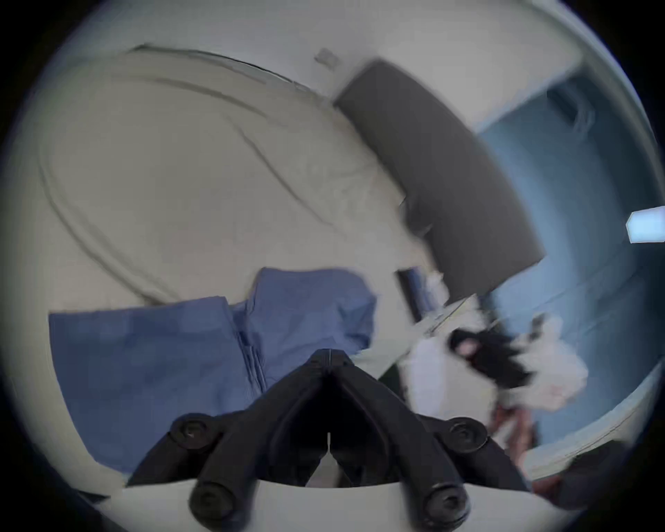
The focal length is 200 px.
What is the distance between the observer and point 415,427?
0.047 m

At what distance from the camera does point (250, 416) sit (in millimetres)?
54

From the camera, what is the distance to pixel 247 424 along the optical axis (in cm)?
4.9

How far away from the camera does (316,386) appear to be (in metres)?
0.076

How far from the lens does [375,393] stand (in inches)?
2.66

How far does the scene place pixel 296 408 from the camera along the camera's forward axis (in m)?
0.061

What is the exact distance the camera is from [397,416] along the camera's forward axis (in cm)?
5.3

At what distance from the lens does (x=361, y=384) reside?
74 millimetres

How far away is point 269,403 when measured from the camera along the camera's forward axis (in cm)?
6.1
